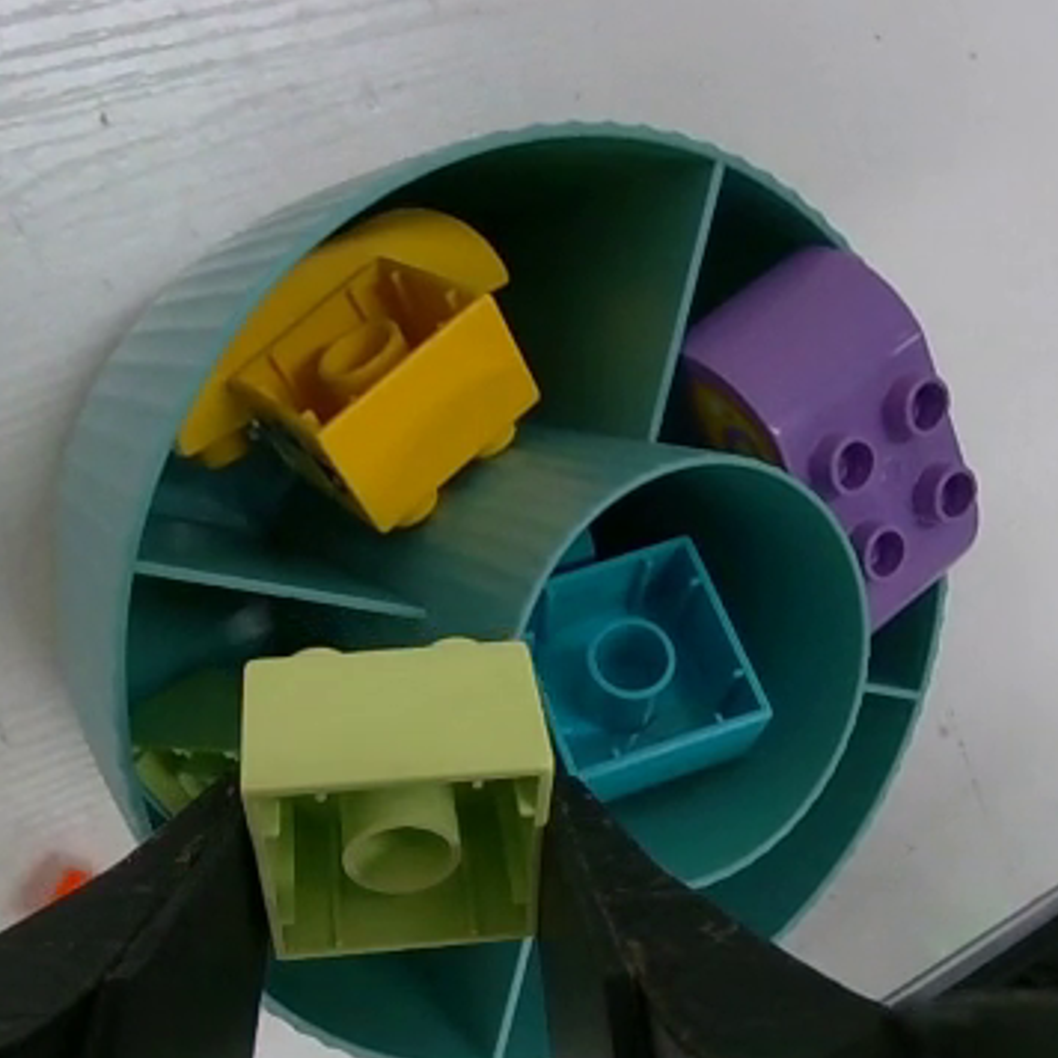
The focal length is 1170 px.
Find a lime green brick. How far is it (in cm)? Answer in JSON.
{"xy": [393, 768], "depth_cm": 12.3}
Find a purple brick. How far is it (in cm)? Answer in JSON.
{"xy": [815, 381], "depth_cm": 16.9}
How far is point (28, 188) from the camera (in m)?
0.213
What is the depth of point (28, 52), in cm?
20.7
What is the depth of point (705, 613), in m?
0.176
